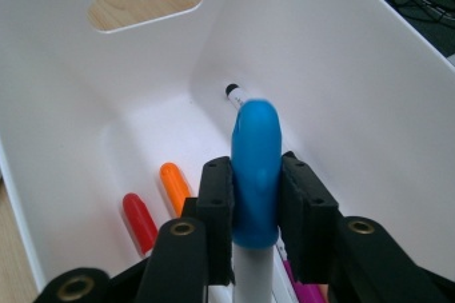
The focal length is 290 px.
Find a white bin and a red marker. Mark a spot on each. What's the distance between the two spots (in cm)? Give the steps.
White bin: pixel (106, 104), depth ~ 24.1 cm
Red marker: pixel (142, 224), depth ~ 21.6 cm
Difference in the image plane ~ 10.2 cm
Depth difference = 24.1 - 21.6 = 2.5 cm
Distance = sqrt(difference in the image plane**2 + depth difference**2) = sqrt(10.2**2 + 2.5**2) = 10.5 cm
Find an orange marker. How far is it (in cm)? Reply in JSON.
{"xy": [174, 180], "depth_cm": 23.2}
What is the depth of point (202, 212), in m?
0.076
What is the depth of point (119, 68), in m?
0.223
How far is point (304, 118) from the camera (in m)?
0.246
